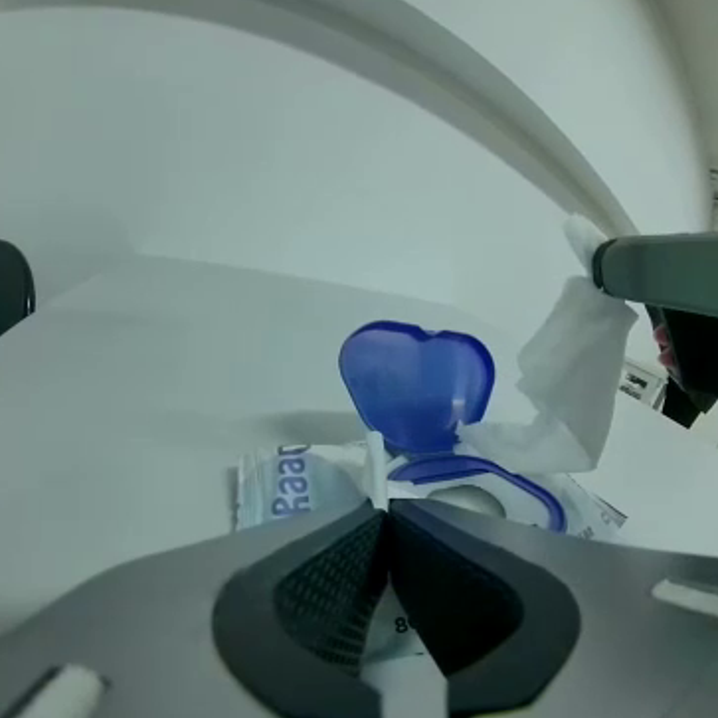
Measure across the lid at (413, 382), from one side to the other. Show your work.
Physical size: about 6.9 cm
Edges: (402, 452), (423, 330)
Apparent size = sqrt((423 - 402)^2 + (452 - 330)^2) = 124 px
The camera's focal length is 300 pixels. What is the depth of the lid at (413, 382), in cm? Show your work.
Distance from the camera = focal length * physical size / apparent size = 300 * 6.9 / 124 = 16.7 cm
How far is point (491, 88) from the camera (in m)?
0.68
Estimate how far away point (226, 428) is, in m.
0.17
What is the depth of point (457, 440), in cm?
16.5
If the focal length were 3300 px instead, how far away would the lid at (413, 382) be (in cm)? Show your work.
Distance from the camera = focal length * physical size / apparent size = 3300 * 6.9 / 124 = 183.6 cm
